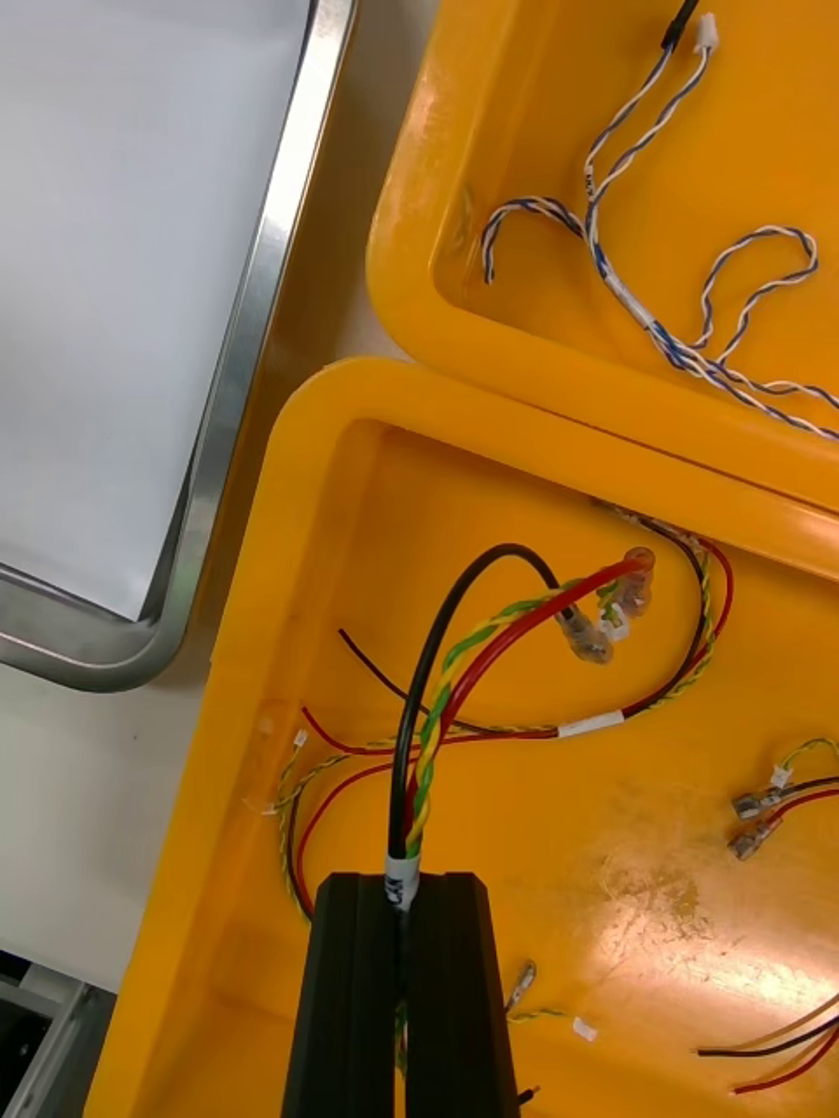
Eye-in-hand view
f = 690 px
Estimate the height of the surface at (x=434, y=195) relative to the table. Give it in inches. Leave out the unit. 2.4
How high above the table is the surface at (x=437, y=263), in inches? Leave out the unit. 2.4
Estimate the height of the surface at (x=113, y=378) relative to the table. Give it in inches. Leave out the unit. 0.0
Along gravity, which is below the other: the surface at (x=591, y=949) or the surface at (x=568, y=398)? surface at (x=591, y=949)
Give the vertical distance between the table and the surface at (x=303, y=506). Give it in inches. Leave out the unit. 2.5
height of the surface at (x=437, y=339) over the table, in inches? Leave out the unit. 2.5
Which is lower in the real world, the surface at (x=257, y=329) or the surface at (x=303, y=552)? surface at (x=257, y=329)
